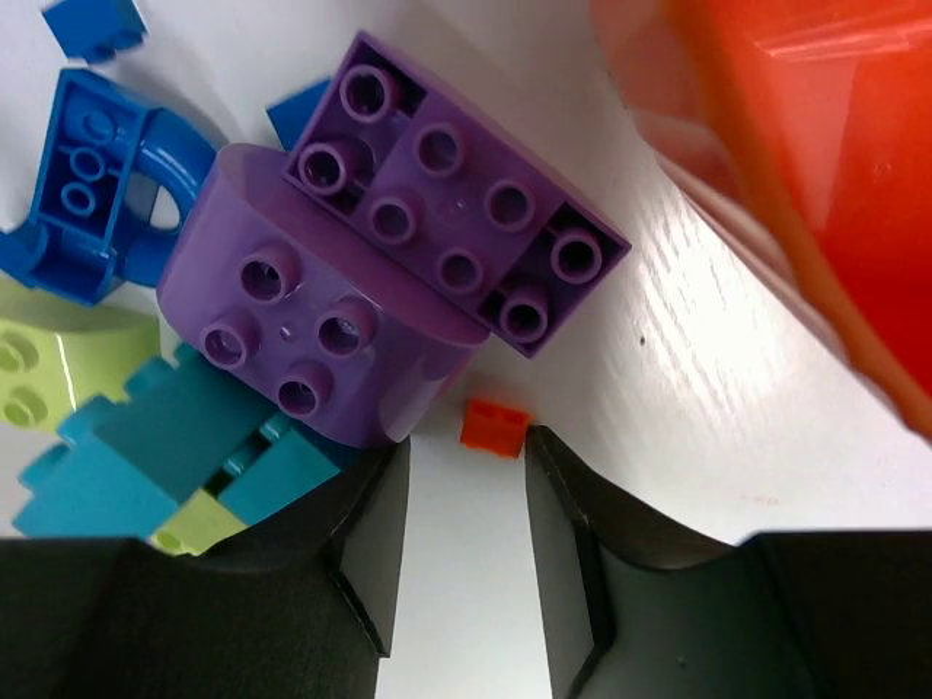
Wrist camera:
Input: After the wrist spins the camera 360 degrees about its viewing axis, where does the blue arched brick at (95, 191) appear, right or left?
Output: Left
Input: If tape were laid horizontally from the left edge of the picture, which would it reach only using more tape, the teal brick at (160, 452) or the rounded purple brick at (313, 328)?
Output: The rounded purple brick
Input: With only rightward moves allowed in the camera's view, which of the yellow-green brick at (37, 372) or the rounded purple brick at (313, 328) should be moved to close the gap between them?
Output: The yellow-green brick
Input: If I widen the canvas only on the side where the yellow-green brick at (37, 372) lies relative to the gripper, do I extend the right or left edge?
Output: Left
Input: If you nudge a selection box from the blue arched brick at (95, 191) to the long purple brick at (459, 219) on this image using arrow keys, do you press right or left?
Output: Right
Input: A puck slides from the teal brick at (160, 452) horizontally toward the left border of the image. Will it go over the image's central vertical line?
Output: No
